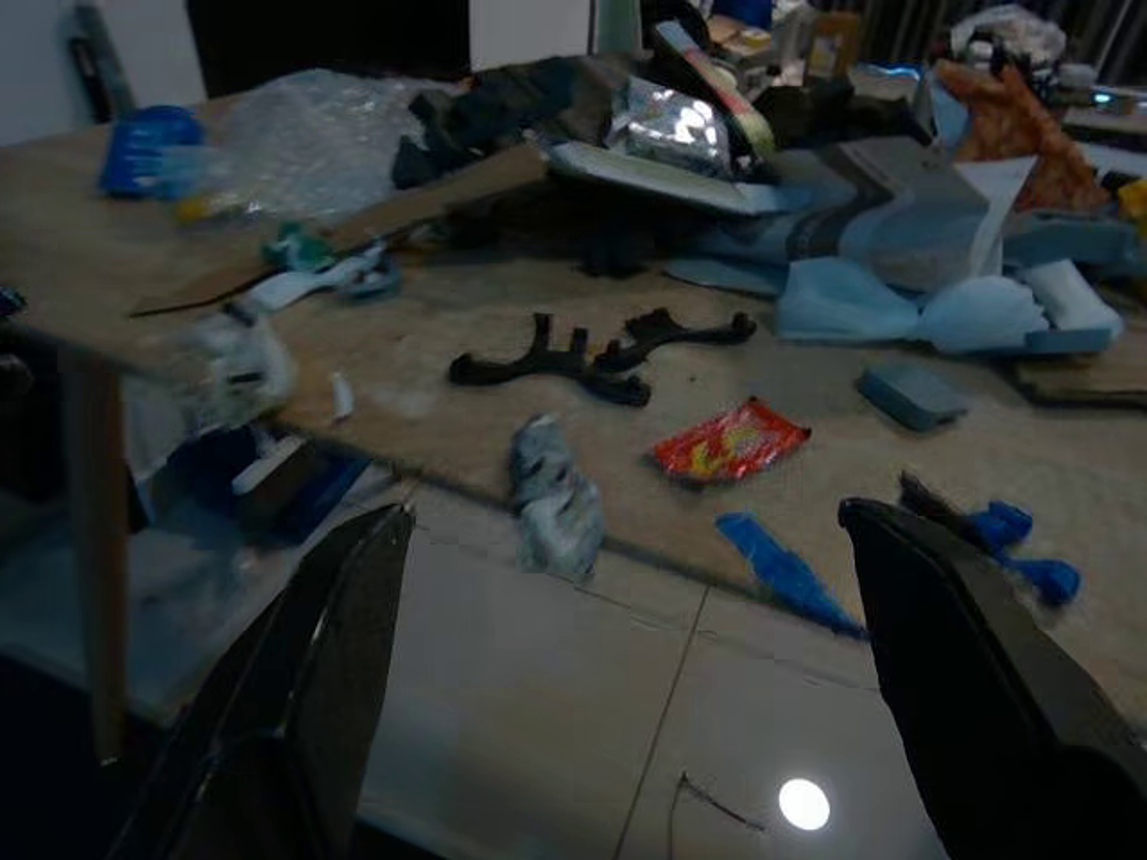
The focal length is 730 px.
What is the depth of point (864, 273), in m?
0.41
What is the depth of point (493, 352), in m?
0.37
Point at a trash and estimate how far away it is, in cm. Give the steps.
Position in the image: (782, 572)
Opposite edges: (724, 514), (842, 632)
Size in pixels = sqrt((842 - 724)^2 + (632 - 514)^2) = 167 px
Physical size ≈ 6.0 cm
Distance = focal length * physical size / size in pixels = 730 * 6.0 / 167 = 26.2 cm
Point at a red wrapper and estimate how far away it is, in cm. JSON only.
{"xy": [742, 439], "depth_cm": 32.2}
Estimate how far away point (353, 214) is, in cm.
46.3
